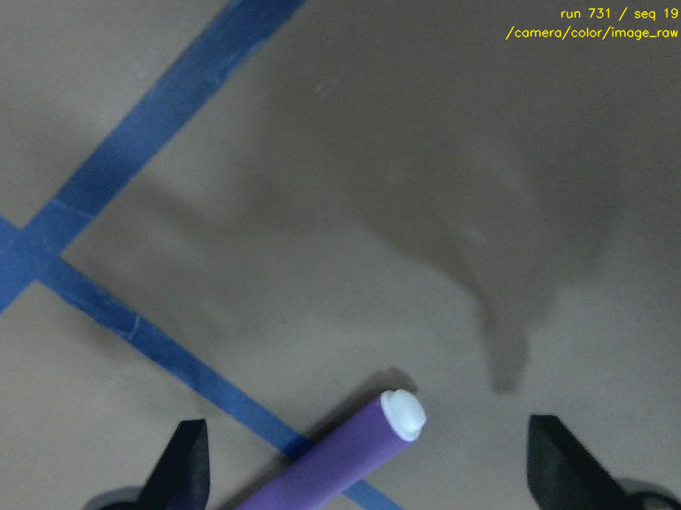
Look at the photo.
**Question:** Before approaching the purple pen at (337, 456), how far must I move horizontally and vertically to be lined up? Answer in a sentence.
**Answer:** Centering the claw on the purple pen at (337, 456) means moving it 0.8 cm left and 0.5 cm down.

